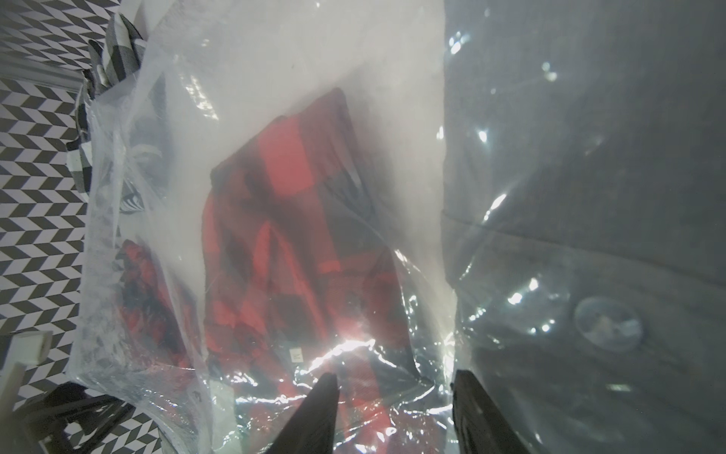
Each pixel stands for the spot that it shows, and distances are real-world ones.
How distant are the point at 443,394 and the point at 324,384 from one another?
2.34 inches

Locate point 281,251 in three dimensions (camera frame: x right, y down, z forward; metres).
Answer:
(-0.047, 0.012, 0.143)

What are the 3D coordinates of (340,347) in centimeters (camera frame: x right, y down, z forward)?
(-1.3, 5.7, 13.2)

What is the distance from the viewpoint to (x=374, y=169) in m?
0.12

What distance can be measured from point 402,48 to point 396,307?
0.11m

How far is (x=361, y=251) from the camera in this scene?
0.13 metres

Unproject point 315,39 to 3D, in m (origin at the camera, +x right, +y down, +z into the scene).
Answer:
(-0.027, -0.097, 0.140)

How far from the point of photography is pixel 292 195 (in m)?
0.14

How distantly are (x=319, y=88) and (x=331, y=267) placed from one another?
0.305ft

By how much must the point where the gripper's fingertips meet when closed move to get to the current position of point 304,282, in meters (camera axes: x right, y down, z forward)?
(-0.034, -0.023, 0.045)

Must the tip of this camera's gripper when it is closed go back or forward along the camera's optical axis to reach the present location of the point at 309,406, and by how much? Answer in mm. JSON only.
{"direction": "back", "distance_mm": 23}

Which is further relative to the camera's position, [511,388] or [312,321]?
[312,321]

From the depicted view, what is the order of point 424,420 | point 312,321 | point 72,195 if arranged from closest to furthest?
point 424,420, point 312,321, point 72,195

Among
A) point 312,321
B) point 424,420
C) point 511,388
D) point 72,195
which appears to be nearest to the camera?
point 511,388

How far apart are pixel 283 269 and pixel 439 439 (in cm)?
10.8

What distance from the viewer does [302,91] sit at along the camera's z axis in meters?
0.15

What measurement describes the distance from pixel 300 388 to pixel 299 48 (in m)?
0.18

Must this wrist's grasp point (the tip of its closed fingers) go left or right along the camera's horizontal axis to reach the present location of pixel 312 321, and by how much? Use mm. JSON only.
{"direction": "left", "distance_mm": 29}

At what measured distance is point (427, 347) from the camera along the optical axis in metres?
0.11

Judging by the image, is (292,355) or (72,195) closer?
(292,355)

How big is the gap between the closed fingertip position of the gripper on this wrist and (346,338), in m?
0.04

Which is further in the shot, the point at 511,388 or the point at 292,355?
the point at 292,355

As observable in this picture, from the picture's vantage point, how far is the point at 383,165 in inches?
4.83

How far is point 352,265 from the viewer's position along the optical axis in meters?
0.13

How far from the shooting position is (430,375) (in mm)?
114

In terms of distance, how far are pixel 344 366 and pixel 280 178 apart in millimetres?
99

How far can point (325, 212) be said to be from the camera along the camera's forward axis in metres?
0.13
